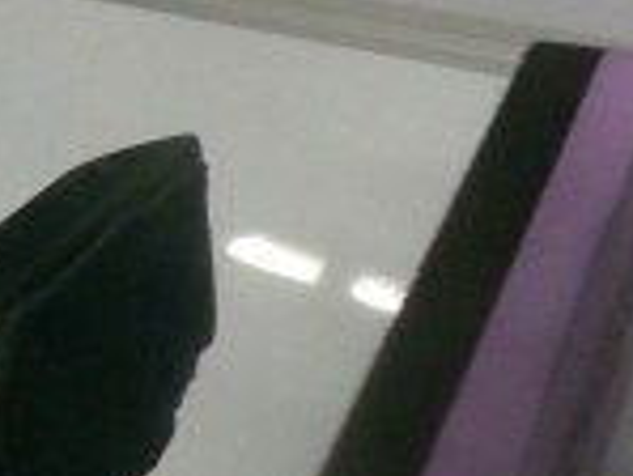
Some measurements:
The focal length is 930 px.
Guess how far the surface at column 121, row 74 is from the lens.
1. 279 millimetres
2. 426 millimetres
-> 1
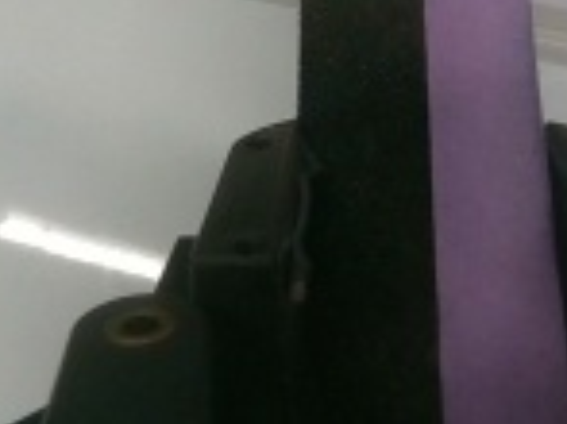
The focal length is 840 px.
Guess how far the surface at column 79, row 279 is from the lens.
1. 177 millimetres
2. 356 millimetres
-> 1
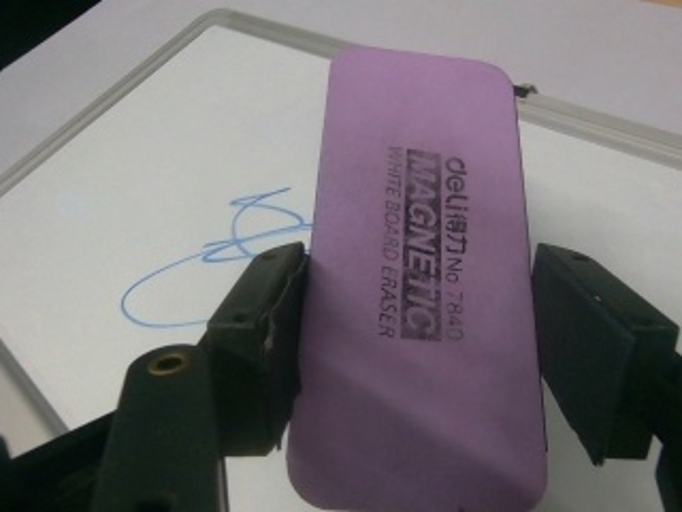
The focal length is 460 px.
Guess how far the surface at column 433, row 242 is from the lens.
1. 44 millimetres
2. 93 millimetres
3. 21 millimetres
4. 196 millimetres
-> 2
